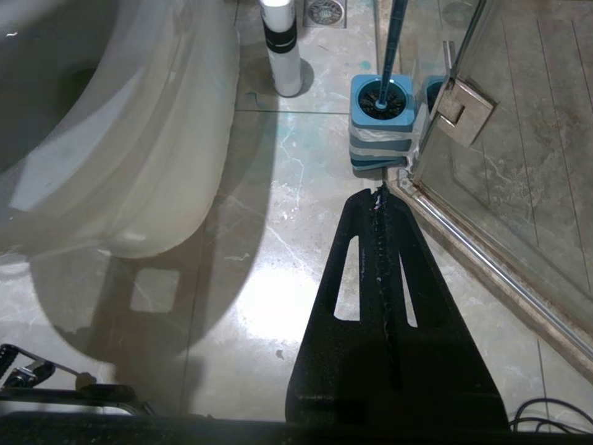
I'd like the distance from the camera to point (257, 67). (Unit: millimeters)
874 mm
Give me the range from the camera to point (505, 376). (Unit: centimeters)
61.6 cm
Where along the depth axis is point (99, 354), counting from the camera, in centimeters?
69.0 cm
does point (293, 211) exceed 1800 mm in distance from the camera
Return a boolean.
False
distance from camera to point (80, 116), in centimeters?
36.6 cm
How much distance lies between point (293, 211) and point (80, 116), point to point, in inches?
17.2 in
